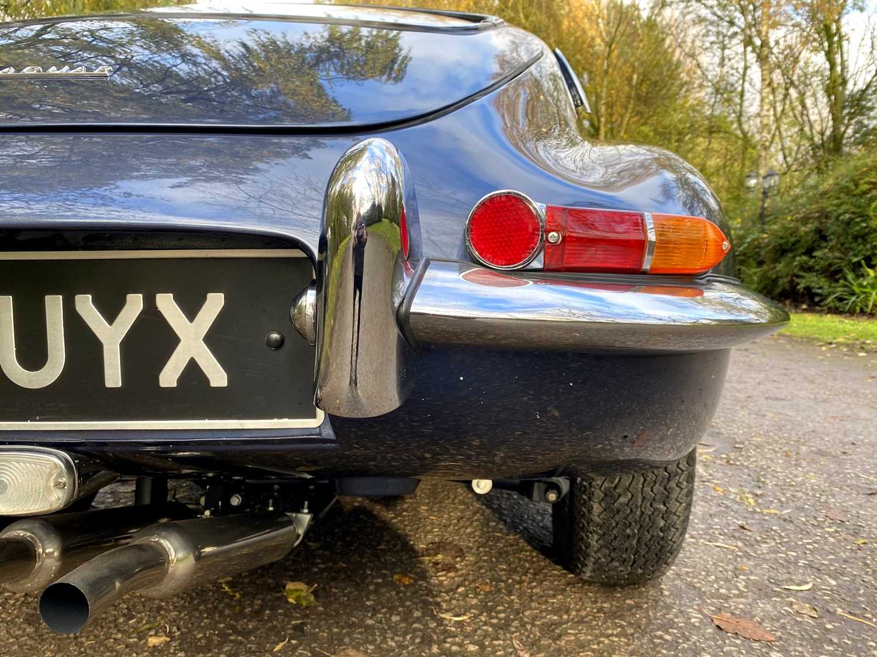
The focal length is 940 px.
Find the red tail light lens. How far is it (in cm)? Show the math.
Location: (589, 237)
Edges: (466, 227), (729, 248)
Span in pixels = √((729 − 466)² + (248 − 227)²) = 264 px
Real span ≈ 23.5 cm
Distance = focal length × real span ÷ span in pixels = 940 × 23.5 ÷ 264 = 83.7 cm
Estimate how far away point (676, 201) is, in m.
0.875
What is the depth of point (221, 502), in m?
1.039
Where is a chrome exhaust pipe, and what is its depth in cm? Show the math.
Location: (168, 562)
Edges: (40, 607), (294, 520)
Span in pixels = √((294 − 40)² + (607 − 520)²) = 268 px
Real span ≈ 23.6 cm
Distance = focal length × real span ÷ span in pixels = 940 × 23.6 ÷ 268 = 82.8 cm
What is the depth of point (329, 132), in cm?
86.5
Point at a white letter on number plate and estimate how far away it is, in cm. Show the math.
Location: (191, 340)
Edges: (172, 294), (211, 387)
Span in pixels = √((211 − 172)² + (387 − 294)²) = 101 px
Real span ≈ 8.8 cm
Distance = focal length × real span ÷ span in pixels = 940 × 8.8 ÷ 101 = 81.9 cm
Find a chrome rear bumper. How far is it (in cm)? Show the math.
Location: (584, 310)
Edges: (403, 305), (787, 318)
Span in pixels = √((787 − 403)² + (318 − 305)²) = 384 px
Real span ≈ 31.5 cm
Distance = focal length × real span ÷ span in pixels = 940 × 31.5 ÷ 384 = 77.1 cm
